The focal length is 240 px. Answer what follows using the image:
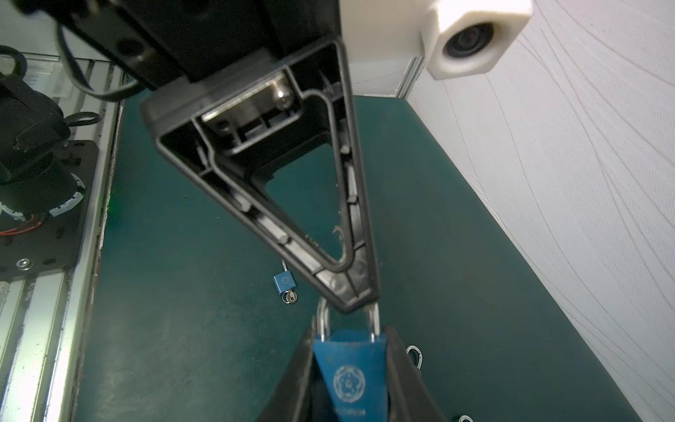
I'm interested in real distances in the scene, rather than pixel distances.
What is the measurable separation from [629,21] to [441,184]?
377 mm

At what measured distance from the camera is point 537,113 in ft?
1.599

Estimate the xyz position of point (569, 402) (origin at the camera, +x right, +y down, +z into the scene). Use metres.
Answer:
(0.342, 0.293, 0.372)

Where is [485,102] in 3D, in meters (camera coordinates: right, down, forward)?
(0.328, -0.229, 0.577)

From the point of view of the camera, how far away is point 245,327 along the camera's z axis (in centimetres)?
29.6

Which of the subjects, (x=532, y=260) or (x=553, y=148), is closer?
(x=553, y=148)

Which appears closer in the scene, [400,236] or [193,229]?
[193,229]

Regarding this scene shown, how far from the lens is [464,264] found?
0.466 m

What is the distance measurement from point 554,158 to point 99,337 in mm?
736

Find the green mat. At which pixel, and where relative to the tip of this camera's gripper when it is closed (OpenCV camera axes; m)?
[438, 219], offset (0.191, -0.019, 0.422)

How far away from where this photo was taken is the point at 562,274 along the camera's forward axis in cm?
48.4

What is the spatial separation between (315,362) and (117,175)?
0.444 m

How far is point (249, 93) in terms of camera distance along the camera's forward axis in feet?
0.229

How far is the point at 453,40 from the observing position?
0.096 m

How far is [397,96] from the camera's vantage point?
800mm

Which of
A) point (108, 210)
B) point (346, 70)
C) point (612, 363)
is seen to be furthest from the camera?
point (612, 363)

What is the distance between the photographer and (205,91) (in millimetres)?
69

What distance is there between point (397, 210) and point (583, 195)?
337 millimetres
